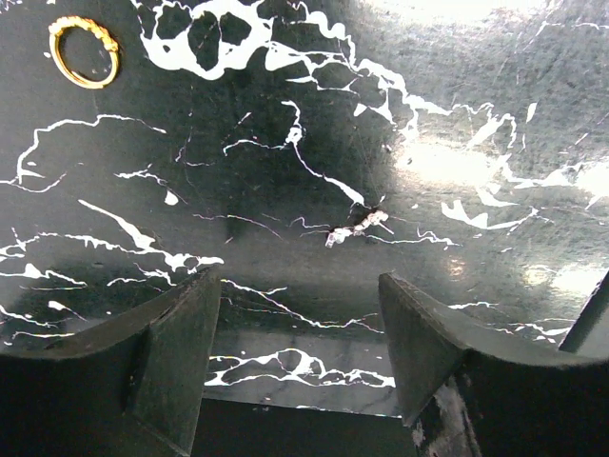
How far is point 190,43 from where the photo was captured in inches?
4.91

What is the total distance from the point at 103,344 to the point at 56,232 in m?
0.117

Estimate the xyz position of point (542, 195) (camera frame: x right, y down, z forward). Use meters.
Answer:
(0.096, -0.015, 0.149)

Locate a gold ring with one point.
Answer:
(84,23)

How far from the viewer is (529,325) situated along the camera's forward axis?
0.184 meters

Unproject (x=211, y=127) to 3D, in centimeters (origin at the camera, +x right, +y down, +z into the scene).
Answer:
(-3.5, -3.9, 13.9)

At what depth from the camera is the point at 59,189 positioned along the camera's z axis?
0.153m

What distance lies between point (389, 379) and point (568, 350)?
0.308 feet

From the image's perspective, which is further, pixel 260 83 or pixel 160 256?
pixel 160 256

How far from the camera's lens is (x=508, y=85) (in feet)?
0.423

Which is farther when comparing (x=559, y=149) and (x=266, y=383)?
(x=266, y=383)

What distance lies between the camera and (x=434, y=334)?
0.292ft

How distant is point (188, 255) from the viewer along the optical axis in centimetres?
16.8

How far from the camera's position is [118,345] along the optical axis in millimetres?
72

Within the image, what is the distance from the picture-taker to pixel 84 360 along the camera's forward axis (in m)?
0.057

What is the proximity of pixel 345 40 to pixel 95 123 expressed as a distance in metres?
0.097

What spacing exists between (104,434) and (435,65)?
0.452ft
